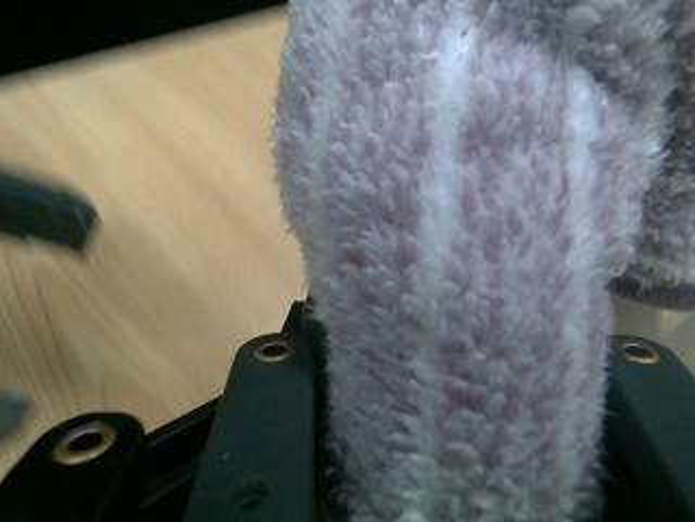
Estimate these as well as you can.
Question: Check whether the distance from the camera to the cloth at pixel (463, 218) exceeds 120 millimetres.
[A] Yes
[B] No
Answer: B

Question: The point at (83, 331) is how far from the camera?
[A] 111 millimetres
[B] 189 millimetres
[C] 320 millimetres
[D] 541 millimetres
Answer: B

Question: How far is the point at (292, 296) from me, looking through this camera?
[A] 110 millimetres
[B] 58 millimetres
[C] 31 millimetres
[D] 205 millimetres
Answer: D

